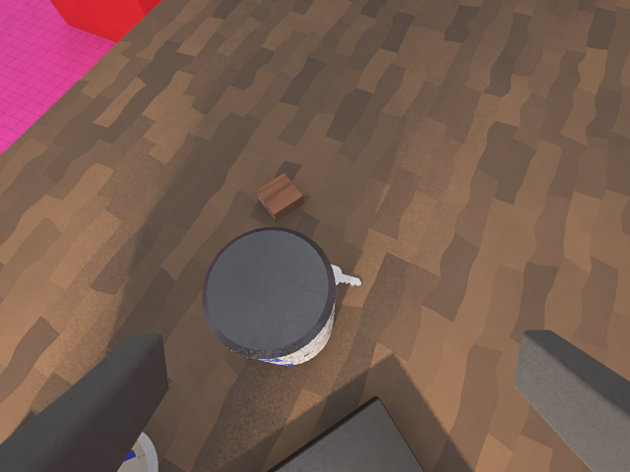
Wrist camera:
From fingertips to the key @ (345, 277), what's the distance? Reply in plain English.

The Euclidean distance from the gripper fingertips to the key @ (345, 277) is 19.1 cm.

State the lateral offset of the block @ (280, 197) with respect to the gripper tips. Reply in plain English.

In the left-right direction, the block @ (280, 197) is displaced from the claw by 3.8 cm to the left.

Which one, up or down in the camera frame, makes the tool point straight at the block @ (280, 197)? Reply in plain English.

The gripper, to aim squarely at the block @ (280, 197), must move in the image up.

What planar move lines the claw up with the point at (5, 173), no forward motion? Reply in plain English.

For the TCP to aim directly at the point at (5, 173), the required in-plane correction is 33.5 cm to the left and 4.3 cm up.

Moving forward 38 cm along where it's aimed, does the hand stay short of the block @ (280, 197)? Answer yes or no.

No

